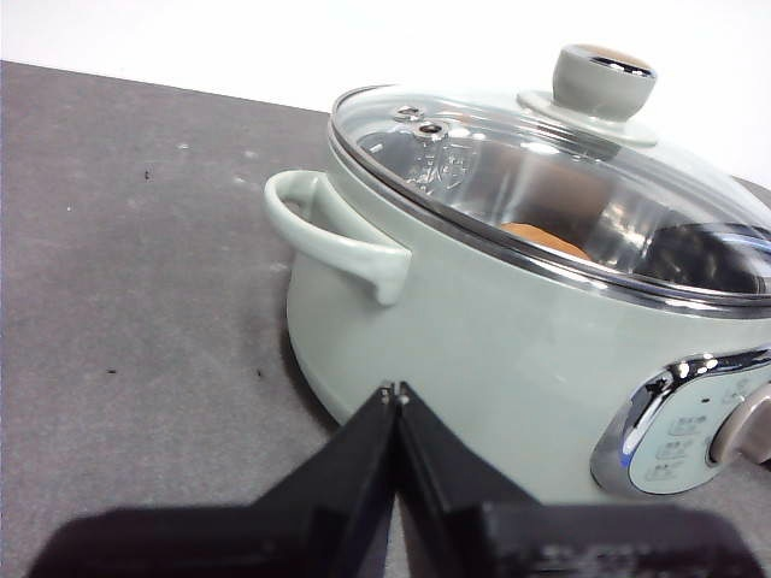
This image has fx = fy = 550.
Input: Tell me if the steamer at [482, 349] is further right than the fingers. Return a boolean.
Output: True
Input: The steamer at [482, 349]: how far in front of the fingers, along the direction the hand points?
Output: 0.066 meters.
